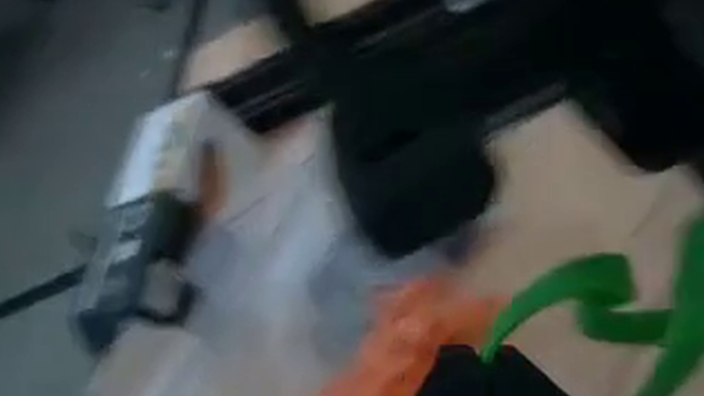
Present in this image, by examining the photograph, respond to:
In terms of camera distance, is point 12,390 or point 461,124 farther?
point 12,390

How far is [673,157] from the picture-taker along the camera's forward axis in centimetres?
14.3

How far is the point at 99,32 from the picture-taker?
3.237m

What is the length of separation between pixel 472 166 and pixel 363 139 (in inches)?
0.84

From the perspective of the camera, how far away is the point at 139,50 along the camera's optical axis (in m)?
2.883

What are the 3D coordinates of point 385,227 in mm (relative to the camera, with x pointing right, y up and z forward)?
(7, -6, 139)

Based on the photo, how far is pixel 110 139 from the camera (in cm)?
257.4

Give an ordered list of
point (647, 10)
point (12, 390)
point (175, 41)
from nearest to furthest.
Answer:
point (647, 10), point (12, 390), point (175, 41)

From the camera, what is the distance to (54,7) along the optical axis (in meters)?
3.747

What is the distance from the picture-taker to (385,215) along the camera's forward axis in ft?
0.451

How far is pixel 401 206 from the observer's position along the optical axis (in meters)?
0.137

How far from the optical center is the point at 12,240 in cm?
256.5

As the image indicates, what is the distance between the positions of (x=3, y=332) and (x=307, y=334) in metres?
2.137

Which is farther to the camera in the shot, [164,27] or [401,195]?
[164,27]

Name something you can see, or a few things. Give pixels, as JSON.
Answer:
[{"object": "green band", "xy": [635, 309]}]

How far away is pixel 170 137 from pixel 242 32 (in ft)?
0.730

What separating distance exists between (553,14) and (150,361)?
0.365 meters

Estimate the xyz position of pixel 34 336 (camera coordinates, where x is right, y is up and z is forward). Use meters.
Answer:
(-0.895, -0.398, 2.128)
